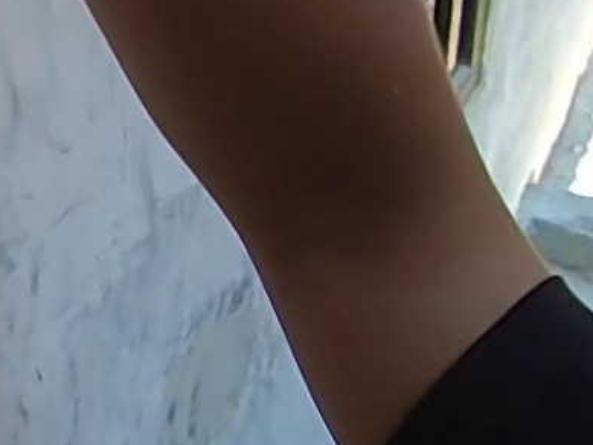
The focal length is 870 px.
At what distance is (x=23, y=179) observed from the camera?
42.0 centimetres

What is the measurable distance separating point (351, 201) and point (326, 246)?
1.7 centimetres

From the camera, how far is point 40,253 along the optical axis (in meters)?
0.450

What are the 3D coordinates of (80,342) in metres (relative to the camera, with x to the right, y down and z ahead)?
(-0.130, 0.072, 0.513)

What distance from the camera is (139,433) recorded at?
624 millimetres

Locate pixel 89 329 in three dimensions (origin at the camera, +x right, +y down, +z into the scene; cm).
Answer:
(-12.6, 6.5, 51.9)

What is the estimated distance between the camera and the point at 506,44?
171.1 cm

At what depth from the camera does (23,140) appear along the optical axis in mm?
412

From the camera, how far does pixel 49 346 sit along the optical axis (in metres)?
0.483

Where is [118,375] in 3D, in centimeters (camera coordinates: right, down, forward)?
(-11.9, 10.2, 57.0)

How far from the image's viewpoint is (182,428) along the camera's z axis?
2.284 feet

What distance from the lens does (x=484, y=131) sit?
1.716 meters

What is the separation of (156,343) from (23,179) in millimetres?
221

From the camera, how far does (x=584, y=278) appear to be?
158.8 cm

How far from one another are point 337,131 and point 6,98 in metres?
0.221

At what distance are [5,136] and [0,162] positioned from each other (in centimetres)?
1.2

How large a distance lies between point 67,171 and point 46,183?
17mm
